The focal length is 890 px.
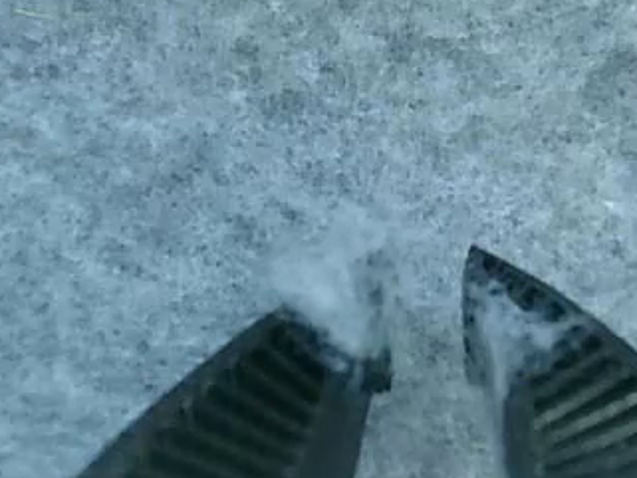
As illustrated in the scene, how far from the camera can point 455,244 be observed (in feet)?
0.43

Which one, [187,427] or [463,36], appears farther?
[463,36]

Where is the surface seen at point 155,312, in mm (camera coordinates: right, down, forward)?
(-24, 11, 139)

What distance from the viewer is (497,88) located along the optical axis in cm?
13.0

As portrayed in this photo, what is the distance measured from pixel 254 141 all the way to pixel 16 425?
5.5 cm

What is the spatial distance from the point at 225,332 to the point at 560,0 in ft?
0.23

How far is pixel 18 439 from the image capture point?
0.14 metres

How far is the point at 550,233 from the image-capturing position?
130 millimetres

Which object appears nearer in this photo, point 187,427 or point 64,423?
point 187,427

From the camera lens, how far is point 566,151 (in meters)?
0.13

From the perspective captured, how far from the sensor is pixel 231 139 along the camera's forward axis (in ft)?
0.45

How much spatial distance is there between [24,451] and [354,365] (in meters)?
0.06

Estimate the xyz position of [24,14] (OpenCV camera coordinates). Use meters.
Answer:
(-0.044, -0.034, 0.138)

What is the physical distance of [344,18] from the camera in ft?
0.43

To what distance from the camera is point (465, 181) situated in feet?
0.43

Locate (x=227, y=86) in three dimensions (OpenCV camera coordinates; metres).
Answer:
(-0.014, -0.023, 0.135)

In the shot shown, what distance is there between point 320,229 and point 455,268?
0.82 inches

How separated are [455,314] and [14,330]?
0.214 feet

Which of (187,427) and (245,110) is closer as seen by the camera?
(187,427)

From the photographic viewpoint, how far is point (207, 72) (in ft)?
0.44
